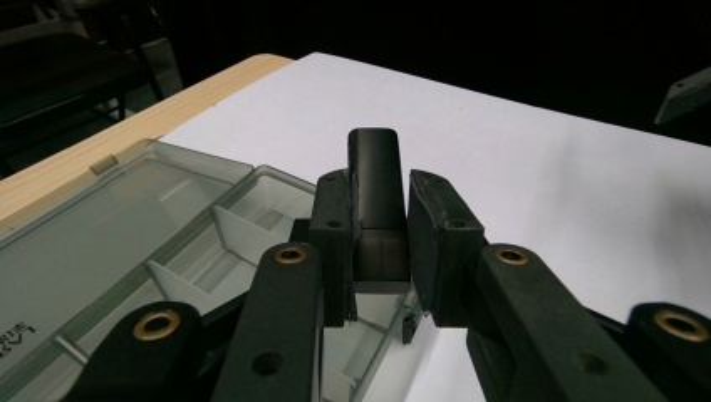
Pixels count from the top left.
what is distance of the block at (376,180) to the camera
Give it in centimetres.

about 10.5 cm

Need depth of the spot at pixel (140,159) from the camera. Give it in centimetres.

about 29.7 cm

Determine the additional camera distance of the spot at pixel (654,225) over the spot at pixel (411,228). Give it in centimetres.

about 18.7 cm

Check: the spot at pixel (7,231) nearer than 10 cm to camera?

nope

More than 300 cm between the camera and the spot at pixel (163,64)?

nope

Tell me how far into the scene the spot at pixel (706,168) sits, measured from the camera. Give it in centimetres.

about 34.3 cm

